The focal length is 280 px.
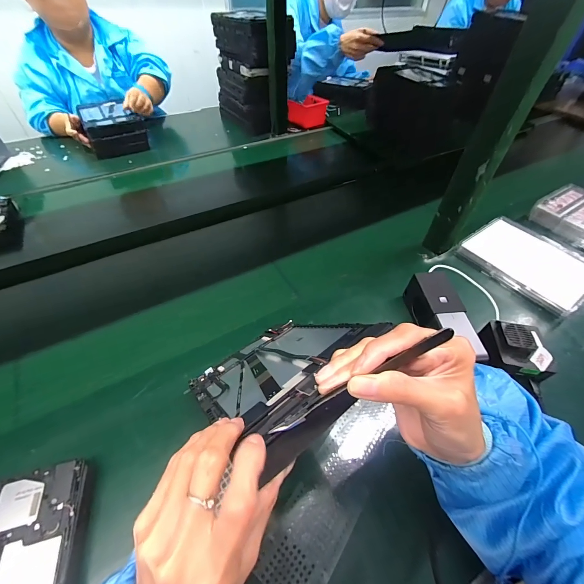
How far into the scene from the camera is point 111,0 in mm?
1365

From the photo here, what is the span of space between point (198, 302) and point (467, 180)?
49.5 cm

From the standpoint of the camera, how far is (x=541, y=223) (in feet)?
2.068

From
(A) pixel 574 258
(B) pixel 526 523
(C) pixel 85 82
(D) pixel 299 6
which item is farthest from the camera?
(D) pixel 299 6

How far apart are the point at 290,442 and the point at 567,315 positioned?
21.29 inches

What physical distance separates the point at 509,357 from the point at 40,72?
1381mm

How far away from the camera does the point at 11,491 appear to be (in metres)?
0.290

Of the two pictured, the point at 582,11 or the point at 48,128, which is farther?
the point at 48,128

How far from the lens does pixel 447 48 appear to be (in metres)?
1.120

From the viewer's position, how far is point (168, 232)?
0.610 metres

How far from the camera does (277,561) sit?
281 mm

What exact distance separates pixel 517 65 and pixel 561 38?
0.041 m

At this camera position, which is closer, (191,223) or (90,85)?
(191,223)

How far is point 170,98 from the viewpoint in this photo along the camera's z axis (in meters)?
1.704

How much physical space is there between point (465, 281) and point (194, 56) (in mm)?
1987

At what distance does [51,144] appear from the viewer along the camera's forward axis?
92.4 centimetres

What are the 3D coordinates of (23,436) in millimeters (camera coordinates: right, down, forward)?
(-341, 183, 355)

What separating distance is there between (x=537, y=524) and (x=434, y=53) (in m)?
1.570

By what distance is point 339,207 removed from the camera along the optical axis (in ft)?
4.111

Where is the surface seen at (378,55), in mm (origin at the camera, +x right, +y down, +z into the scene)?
(428, -1166, 1381)

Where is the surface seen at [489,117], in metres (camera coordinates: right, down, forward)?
(0.284, -0.251, 0.402)

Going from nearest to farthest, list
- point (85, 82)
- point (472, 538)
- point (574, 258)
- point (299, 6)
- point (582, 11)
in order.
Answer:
point (472, 538)
point (582, 11)
point (574, 258)
point (85, 82)
point (299, 6)

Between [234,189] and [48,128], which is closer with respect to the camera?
[48,128]
